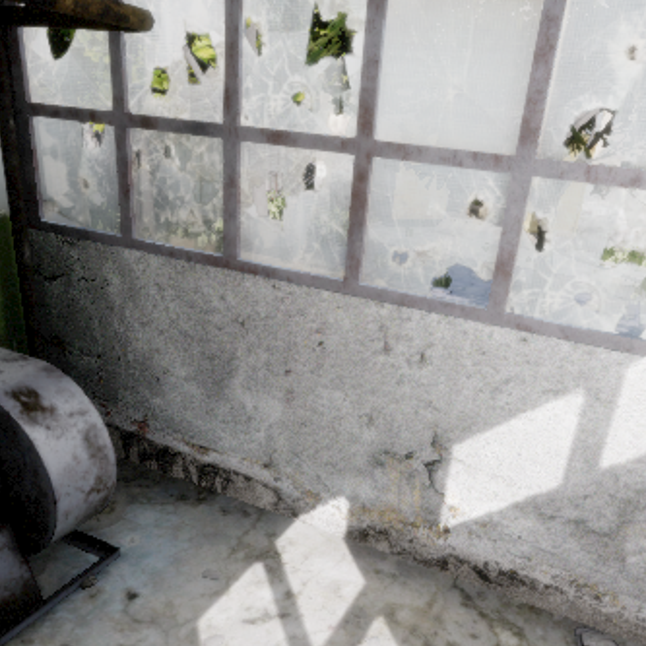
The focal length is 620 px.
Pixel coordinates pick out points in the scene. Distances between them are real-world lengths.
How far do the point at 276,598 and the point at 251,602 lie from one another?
23 centimetres

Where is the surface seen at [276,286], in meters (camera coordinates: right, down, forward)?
(-0.43, -0.31, 6.00)

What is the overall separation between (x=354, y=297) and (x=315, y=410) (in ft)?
4.09

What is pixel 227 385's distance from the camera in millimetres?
6579

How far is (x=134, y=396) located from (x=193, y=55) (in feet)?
24.8

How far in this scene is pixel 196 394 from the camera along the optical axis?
6.81 m

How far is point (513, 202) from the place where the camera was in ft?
16.0

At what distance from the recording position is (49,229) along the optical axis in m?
7.26

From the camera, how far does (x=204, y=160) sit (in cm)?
2425

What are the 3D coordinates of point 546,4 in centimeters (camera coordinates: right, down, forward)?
(154, -214, 451)

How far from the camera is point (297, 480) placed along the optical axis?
6456mm

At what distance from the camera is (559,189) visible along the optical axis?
1013 cm

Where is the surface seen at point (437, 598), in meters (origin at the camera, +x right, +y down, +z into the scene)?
(1.09, 2.62, 5.54)

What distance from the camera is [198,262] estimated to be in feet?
21.0

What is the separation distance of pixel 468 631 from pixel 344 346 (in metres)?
2.81

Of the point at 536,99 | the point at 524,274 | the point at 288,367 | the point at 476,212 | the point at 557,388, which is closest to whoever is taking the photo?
the point at 536,99

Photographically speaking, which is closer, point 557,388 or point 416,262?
point 557,388

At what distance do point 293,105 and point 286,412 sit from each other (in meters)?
32.8

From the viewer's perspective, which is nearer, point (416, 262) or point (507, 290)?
point (507, 290)

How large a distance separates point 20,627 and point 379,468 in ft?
11.1

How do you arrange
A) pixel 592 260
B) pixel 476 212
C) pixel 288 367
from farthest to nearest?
pixel 476 212, pixel 592 260, pixel 288 367

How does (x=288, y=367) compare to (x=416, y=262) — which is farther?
(x=416, y=262)

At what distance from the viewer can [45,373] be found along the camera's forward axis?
528 centimetres
